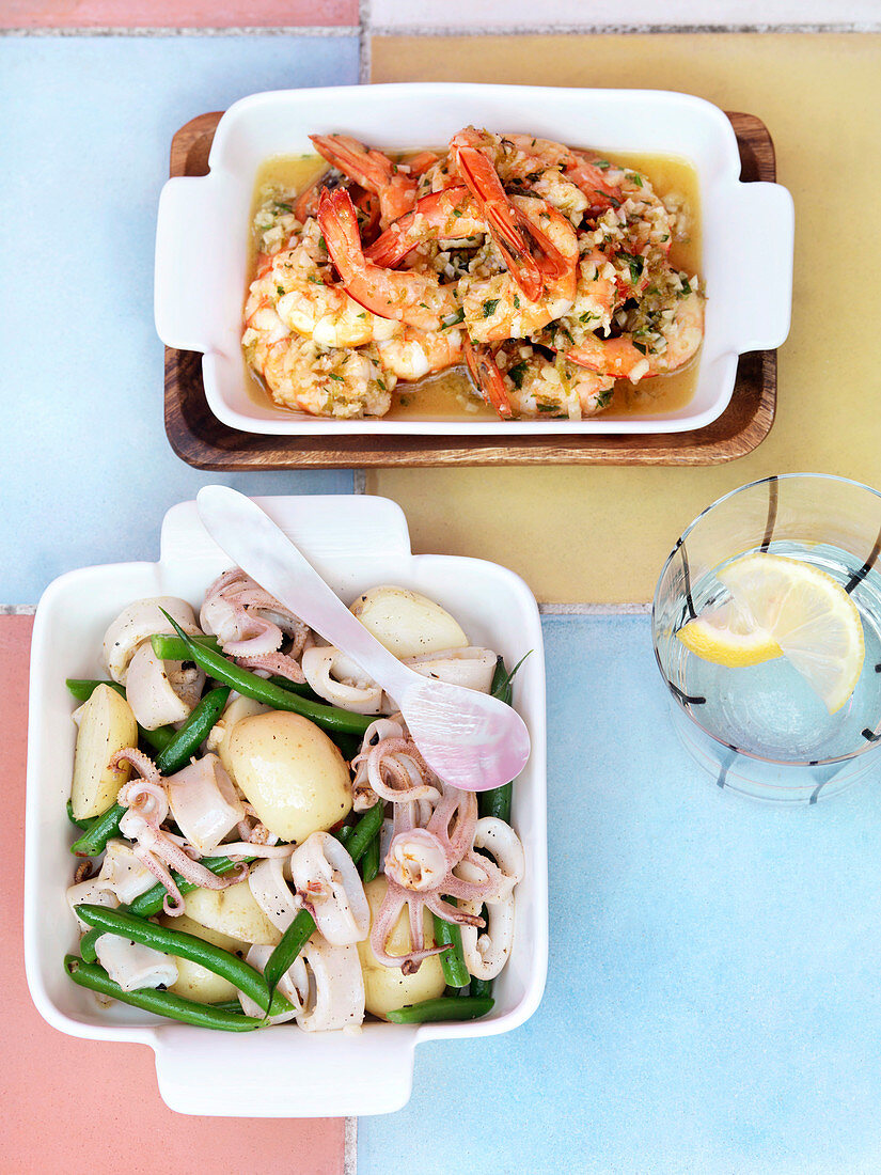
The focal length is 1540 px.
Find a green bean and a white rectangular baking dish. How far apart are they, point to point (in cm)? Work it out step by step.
Green bean: at (185, 952), depth ≈ 56.5 cm
White rectangular baking dish: at (433, 120), depth ≈ 63.9 cm
Gap in the image plane ≈ 33.9 cm
Depth gap = 63.9 − 56.5 = 7.4 cm
Straight-line distance = √(gap in the image plane² + depth gap²) = √(33.9² + 7.4²) = 34.7 cm
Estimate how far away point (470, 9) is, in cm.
67.9
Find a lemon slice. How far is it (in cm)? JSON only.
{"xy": [802, 620], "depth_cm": 58.8}
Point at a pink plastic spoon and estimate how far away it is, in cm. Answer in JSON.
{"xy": [422, 702], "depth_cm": 57.0}
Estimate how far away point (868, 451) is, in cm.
65.5
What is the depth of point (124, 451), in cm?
66.6
